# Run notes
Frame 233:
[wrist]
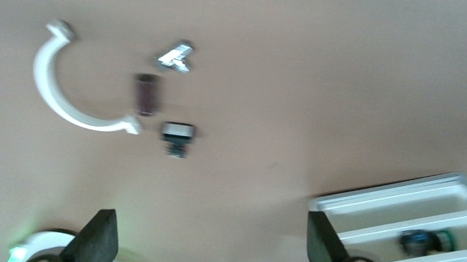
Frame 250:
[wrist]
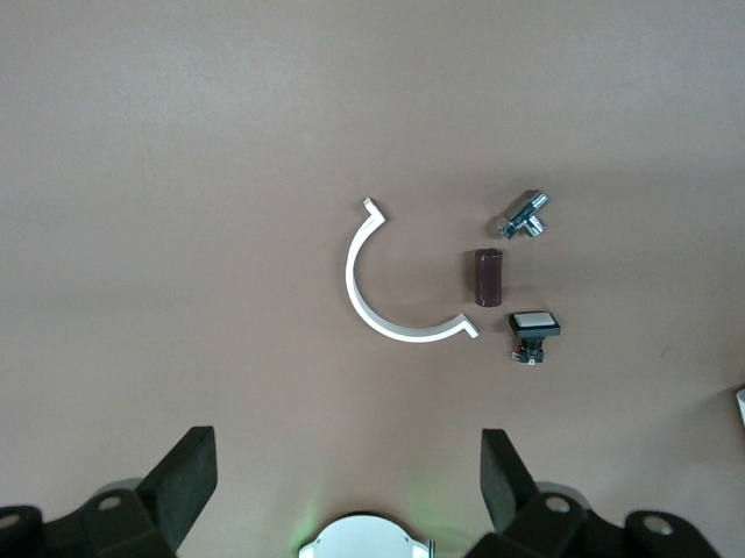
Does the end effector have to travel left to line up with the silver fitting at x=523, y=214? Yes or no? no
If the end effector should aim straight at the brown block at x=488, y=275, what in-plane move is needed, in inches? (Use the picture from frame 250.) right 5.3 in, up 1.6 in
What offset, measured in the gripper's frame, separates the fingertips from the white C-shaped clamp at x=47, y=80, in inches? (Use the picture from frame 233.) left 10.7 in, up 2.9 in, forward 13.1 in
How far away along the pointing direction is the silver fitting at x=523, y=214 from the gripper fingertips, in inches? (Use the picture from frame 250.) 12.8 in
